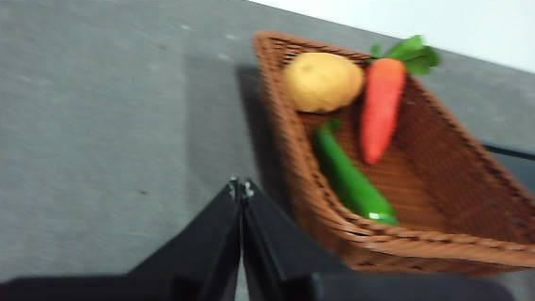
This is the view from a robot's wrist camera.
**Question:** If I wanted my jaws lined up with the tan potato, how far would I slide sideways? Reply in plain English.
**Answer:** 7.9 cm to the right to line up with the tan potato.

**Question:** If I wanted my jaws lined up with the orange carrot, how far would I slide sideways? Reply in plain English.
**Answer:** 14.1 cm to the right to line up with the orange carrot.

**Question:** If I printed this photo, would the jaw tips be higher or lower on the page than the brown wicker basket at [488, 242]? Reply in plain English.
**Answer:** The jaw tips are higher in the photo.

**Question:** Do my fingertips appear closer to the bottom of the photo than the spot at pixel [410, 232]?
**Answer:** No.

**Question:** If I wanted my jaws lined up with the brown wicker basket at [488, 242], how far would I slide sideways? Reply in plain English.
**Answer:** 15.1 cm to the right to line up with the brown wicker basket.

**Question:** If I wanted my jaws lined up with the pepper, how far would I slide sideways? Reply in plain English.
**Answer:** 8.3 cm to the right to line up with the pepper.

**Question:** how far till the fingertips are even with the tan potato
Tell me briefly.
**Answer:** 28.8 cm or so.

